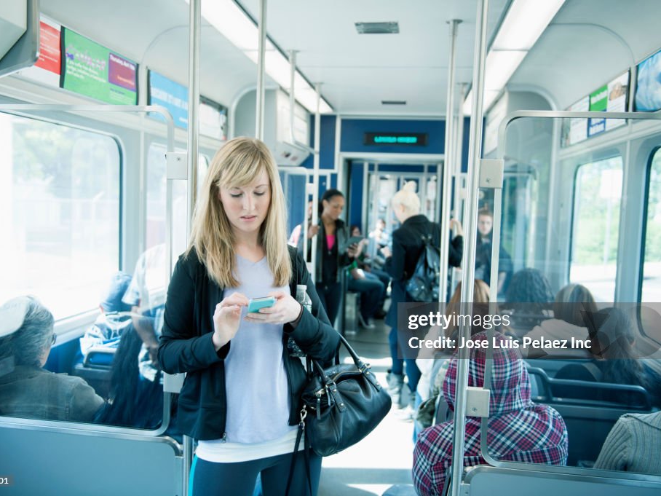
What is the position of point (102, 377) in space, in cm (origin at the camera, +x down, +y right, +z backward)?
(58, -102, -233)

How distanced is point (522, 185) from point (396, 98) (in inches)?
95.4

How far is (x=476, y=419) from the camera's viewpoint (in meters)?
2.03

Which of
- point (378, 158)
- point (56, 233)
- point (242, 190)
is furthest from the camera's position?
point (378, 158)

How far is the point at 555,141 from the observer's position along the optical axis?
14.0ft

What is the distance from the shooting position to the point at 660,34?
276 cm

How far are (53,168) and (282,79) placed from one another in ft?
9.76

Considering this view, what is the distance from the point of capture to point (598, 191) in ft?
11.8

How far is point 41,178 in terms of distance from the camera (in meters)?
3.01

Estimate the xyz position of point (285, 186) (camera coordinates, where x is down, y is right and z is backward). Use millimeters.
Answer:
(-579, -427, -4902)

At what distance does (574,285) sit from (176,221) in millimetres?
3254

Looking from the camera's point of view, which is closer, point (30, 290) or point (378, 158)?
point (30, 290)

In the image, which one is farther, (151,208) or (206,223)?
(151,208)

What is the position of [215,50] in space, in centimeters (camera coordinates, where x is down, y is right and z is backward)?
(-173, -101, -458)

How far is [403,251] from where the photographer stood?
4265 millimetres

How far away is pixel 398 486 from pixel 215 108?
4094 mm

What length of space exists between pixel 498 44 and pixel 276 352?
3.26 m

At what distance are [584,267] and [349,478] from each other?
2.23 m

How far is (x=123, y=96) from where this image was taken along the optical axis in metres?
3.58

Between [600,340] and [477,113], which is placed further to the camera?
[600,340]

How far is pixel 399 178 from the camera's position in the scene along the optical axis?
355 inches

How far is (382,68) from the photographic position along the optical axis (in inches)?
201

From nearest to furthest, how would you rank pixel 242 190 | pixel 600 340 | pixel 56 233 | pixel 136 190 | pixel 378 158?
pixel 242 190 < pixel 600 340 < pixel 56 233 < pixel 136 190 < pixel 378 158
